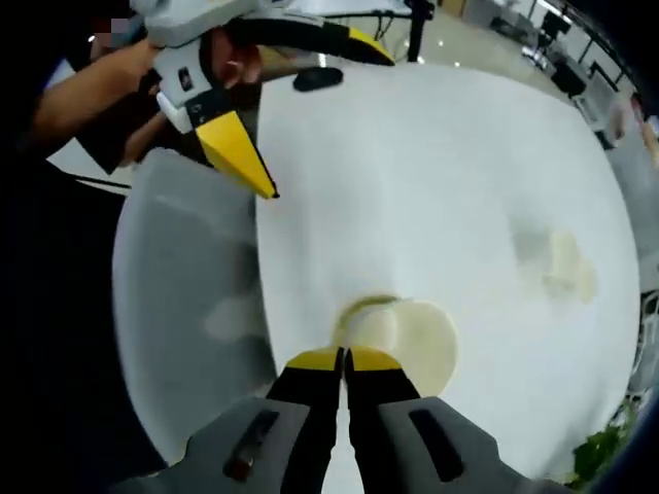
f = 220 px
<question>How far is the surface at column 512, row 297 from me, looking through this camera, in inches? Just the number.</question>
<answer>9</answer>
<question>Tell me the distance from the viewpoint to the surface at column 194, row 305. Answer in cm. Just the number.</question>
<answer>21</answer>
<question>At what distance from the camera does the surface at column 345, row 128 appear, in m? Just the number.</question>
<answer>0.31</answer>
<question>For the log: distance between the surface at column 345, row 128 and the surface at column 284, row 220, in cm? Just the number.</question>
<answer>18</answer>
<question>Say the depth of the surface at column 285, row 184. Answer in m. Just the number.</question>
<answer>0.29</answer>
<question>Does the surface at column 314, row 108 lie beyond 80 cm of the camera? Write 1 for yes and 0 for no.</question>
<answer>0</answer>
